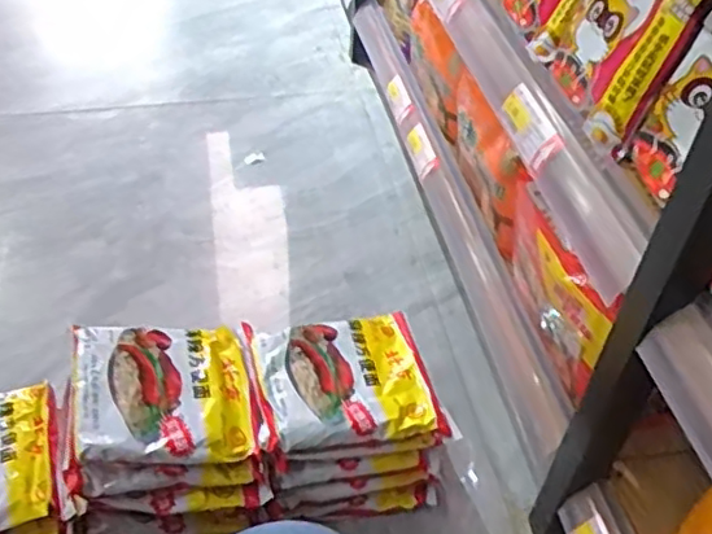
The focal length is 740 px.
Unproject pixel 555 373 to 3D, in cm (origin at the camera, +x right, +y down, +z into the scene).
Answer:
(17.9, 9.6, 67.0)

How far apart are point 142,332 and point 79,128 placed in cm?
65.0

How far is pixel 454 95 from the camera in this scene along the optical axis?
0.839 meters

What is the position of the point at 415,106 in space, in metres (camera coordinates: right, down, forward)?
(0.080, -0.215, 0.994)

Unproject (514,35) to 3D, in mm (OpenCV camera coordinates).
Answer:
(142, -208, 669)

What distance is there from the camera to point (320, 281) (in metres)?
0.929

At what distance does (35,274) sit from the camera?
3.087 ft

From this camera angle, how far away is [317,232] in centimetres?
103.4

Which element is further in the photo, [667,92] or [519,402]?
[519,402]

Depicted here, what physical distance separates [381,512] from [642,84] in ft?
1.435

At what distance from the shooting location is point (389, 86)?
108.0 centimetres

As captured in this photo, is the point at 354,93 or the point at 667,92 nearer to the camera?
the point at 667,92

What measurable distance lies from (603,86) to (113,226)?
0.692 m

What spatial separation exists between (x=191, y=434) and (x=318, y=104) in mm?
798

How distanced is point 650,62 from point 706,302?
0.561 feet

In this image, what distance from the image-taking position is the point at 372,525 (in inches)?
27.38

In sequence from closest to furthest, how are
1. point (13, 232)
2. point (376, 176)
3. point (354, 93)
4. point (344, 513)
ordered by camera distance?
point (344, 513) < point (13, 232) < point (376, 176) < point (354, 93)

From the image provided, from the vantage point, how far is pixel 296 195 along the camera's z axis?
1.073 meters

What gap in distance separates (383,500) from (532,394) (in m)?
0.172

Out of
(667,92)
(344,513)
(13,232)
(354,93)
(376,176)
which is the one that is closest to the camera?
(667,92)

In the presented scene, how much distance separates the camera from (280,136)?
3.802ft

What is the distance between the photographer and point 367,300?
913 mm

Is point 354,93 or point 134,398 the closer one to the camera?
point 134,398
